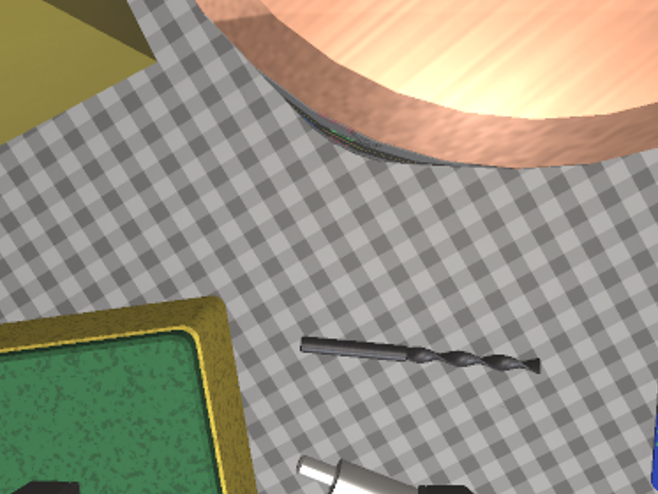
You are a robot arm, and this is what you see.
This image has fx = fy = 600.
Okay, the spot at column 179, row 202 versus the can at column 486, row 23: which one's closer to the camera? The can at column 486, row 23
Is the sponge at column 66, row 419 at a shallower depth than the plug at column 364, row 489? Yes
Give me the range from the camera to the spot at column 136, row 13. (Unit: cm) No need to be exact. ~15 cm
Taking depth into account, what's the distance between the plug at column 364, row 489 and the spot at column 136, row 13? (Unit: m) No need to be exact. ~0.14 m
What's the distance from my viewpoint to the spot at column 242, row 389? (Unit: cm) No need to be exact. ~17 cm
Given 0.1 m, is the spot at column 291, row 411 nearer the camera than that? No
